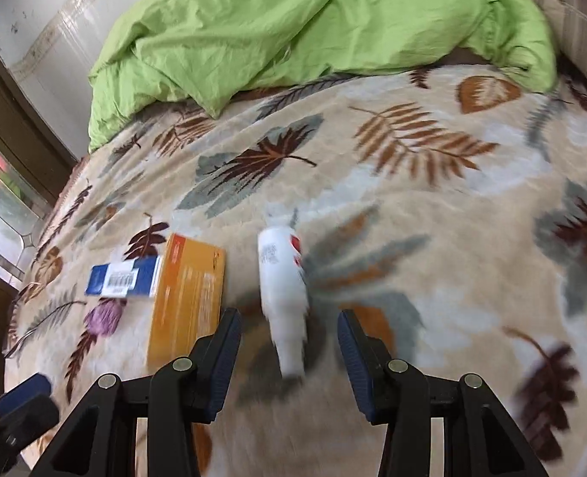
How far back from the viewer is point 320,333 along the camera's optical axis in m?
0.16

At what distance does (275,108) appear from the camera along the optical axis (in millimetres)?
340

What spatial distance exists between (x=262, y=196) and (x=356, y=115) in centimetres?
15.3

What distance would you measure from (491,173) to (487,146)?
42 mm

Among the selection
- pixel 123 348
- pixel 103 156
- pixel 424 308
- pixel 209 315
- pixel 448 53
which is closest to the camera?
pixel 424 308

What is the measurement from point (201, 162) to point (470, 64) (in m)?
0.49

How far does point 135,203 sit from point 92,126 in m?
0.46

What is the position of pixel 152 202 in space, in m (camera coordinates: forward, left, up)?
(0.292, 0.175, 0.046)

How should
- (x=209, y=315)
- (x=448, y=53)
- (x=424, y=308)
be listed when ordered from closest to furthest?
(x=424, y=308) → (x=209, y=315) → (x=448, y=53)

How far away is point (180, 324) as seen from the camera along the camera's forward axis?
150 millimetres

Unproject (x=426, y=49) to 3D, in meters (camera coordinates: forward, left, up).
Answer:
(0.296, -0.212, 0.301)

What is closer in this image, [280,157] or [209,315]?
[209,315]

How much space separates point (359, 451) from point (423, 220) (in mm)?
163

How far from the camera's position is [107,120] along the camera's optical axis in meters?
0.46

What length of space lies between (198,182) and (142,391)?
259 millimetres

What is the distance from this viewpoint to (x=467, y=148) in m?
0.21

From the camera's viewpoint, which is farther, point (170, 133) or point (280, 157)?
point (170, 133)

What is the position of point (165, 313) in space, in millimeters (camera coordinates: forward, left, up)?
(147, 80, -47)

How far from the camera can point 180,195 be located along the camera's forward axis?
0.929 ft

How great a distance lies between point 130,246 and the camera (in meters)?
0.26

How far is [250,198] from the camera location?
24.7cm

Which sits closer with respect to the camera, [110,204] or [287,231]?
[287,231]

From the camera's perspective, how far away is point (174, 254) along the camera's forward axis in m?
0.17
